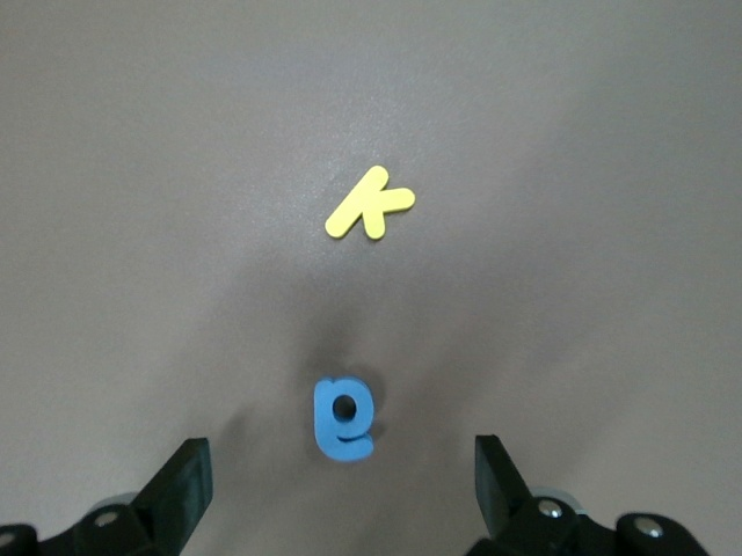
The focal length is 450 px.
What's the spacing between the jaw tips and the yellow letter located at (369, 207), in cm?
9.2 cm
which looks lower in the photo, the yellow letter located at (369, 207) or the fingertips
the fingertips
